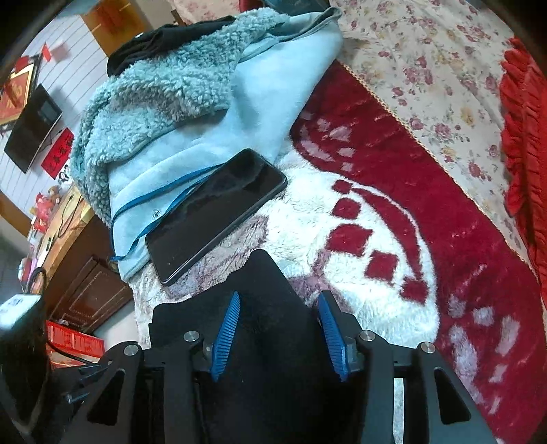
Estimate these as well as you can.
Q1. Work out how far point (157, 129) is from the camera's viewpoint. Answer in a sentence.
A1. The picture puts point (157, 129) at a depth of 19.1 cm.

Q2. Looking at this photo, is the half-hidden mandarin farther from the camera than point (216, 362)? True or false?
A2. No half-hidden mandarin in view, so I can't say.

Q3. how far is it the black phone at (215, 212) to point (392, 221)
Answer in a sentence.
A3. In the real scene, the black phone at (215, 212) and point (392, 221) are separated by 15.8 cm, point to point.

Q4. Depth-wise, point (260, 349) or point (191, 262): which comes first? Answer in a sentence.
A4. Point (260, 349) and point (191, 262) differ in depth, and the closer of them is point (260, 349).

